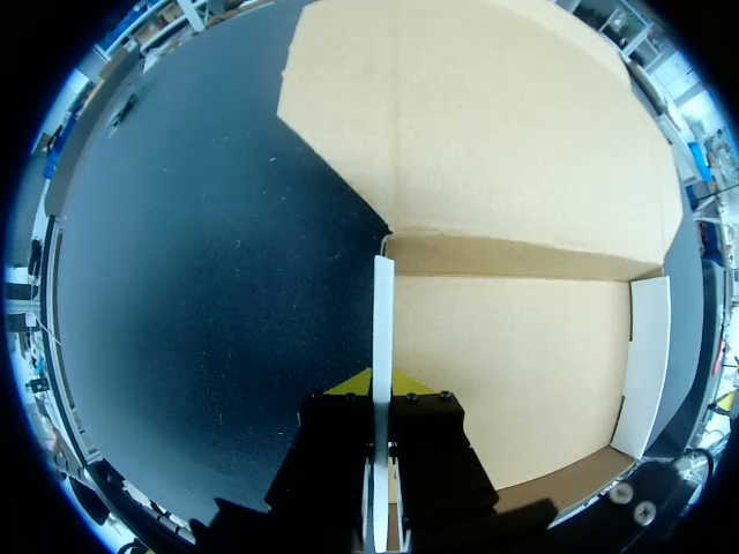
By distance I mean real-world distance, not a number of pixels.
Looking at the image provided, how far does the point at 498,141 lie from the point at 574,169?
0.223 ft

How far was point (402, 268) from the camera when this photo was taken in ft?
0.368

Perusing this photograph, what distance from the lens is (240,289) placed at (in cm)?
11.0

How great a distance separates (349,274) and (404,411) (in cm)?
6.5

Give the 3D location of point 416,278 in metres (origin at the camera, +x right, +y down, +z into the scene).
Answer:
(0.017, -0.003, 0.112)

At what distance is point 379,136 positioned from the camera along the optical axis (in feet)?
0.372

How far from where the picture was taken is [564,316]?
0.111 m

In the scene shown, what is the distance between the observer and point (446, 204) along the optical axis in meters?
0.112

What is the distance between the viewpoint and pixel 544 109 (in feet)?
0.399

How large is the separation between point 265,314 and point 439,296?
3.33 inches

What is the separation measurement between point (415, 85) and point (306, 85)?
0.240 ft

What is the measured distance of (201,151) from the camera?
0.381 ft

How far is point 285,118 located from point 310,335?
0.130 m

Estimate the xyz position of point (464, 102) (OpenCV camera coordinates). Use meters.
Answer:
(0.055, -0.120, 0.118)

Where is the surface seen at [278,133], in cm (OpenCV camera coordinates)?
(-6.2, -9.3, 11.7)

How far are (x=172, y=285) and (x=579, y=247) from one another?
0.253 metres

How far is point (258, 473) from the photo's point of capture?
10.2cm

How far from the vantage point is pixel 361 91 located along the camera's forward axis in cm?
11.7
